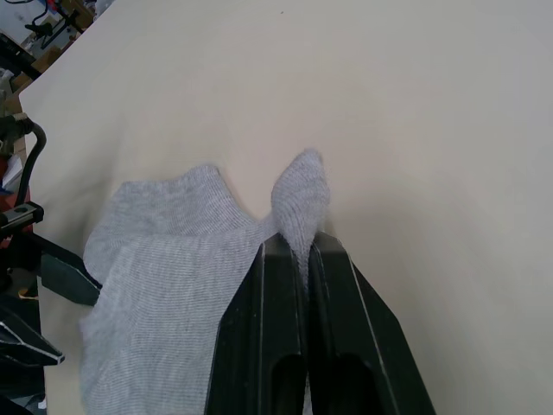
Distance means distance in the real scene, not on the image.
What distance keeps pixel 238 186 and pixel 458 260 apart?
113 millimetres

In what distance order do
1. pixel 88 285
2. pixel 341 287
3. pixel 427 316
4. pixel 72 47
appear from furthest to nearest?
pixel 72 47 → pixel 88 285 → pixel 427 316 → pixel 341 287

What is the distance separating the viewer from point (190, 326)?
0.419ft

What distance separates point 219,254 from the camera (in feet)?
0.46

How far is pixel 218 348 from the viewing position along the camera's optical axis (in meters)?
0.06

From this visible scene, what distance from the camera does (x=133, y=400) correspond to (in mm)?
126

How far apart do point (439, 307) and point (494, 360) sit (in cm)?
2.0

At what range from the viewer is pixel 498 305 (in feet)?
0.33

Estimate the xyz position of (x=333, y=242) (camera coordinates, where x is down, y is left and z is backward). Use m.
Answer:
(0.009, -0.013, -0.080)

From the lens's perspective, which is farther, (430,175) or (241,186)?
(241,186)

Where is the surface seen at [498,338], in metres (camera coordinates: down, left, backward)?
(0.039, -0.065, -0.098)

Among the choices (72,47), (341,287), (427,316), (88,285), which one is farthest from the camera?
(72,47)

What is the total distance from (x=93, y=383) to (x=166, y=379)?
4.4 cm

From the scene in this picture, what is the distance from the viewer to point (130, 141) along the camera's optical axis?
288mm

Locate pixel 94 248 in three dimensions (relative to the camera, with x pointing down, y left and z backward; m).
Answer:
(0.026, 0.107, -0.195)

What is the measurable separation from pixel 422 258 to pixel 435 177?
0.03 m

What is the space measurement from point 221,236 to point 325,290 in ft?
0.28

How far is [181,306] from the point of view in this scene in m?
0.14

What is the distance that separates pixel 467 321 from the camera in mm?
103

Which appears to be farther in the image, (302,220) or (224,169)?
(224,169)

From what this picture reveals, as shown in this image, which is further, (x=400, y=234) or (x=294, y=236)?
(x=400, y=234)

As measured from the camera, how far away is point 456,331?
0.340 ft

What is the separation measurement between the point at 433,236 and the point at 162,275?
0.11m
